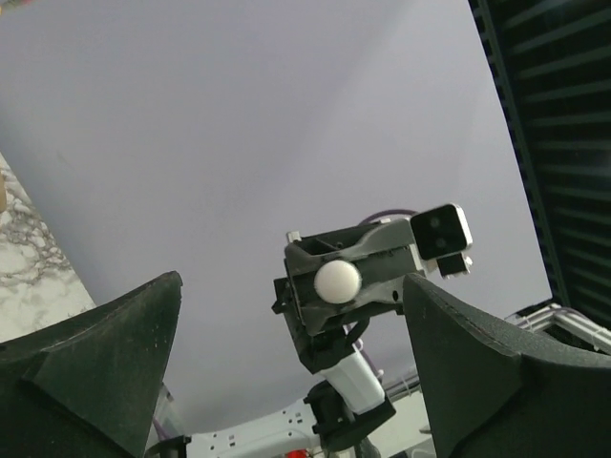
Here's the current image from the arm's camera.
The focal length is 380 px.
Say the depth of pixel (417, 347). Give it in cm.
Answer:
Pixel (417, 347) sits about 13 cm away.
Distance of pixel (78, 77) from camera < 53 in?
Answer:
yep
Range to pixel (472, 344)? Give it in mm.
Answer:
84 mm or so.
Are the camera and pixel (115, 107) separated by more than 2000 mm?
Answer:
nope
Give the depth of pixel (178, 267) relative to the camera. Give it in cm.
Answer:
The camera is 80 cm from pixel (178, 267).
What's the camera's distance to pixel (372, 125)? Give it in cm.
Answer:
The depth is 77 cm.
